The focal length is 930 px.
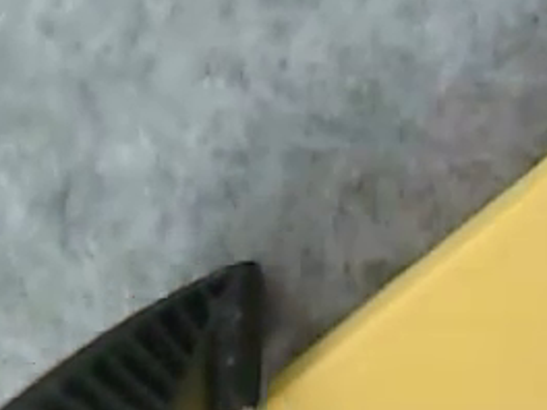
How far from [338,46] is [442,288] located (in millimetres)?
32

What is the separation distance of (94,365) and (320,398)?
0.096 feet

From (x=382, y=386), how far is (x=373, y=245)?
1.7 centimetres

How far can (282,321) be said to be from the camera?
0.121m

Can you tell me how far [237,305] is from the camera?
0.367 ft

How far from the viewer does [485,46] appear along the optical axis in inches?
4.47

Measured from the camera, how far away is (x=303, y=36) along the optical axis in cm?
11.4

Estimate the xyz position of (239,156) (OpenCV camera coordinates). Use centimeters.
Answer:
(-0.4, -0.6, 11.8)

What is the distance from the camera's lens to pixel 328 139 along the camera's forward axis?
0.383 feet

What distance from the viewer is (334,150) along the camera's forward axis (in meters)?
0.117

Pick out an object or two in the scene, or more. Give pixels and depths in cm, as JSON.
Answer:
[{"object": "yellow triangle", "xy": [529, 342], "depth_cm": 11.2}]

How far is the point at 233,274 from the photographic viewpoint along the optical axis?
0.115 metres

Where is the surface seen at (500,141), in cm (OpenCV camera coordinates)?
(2.8, -0.8, 11.6)

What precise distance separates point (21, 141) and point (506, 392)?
0.067 meters

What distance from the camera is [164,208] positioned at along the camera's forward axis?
0.391 ft
